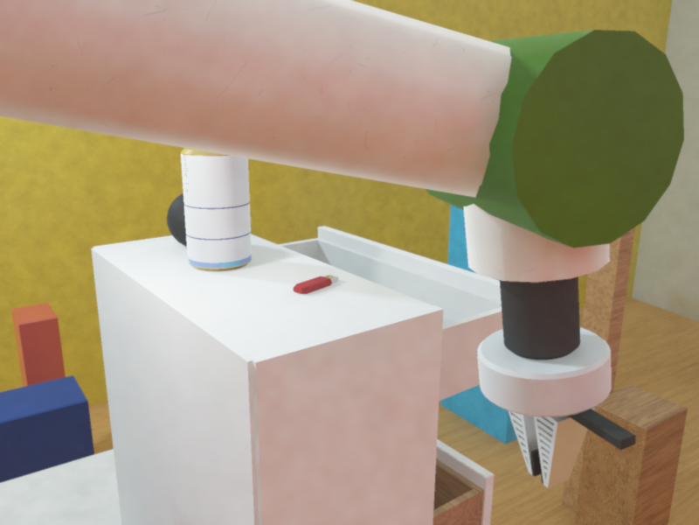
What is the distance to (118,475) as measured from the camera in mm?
800

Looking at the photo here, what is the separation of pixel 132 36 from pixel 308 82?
2.59 inches

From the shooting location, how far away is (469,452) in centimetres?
264.5

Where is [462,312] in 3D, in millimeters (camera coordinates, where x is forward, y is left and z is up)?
(683, -123, -55)

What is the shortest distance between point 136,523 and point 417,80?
697 mm

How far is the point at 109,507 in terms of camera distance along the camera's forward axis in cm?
91.9

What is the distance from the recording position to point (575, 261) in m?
0.317

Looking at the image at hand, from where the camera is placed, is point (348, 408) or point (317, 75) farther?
point (348, 408)

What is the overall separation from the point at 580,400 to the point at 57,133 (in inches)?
108.64

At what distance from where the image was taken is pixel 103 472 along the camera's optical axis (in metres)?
1.001

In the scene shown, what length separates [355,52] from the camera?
0.825ft

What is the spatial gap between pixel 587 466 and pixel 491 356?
1.939 meters

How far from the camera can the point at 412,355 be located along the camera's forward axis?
527 mm

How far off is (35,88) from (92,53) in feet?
0.079

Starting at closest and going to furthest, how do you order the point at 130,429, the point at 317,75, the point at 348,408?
1. the point at 317,75
2. the point at 348,408
3. the point at 130,429

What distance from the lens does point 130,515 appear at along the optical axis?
30.78 inches

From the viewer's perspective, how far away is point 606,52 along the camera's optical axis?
275 millimetres

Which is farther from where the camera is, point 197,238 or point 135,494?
point 135,494

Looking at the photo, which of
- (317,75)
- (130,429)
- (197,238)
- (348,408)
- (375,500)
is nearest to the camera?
(317,75)

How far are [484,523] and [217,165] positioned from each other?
0.470 meters

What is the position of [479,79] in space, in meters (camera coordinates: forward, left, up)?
(0.276, -0.057, 0.080)

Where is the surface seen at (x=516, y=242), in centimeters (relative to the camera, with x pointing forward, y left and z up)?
(31.8, -8.5, 1.0)

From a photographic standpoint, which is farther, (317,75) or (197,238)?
(197,238)
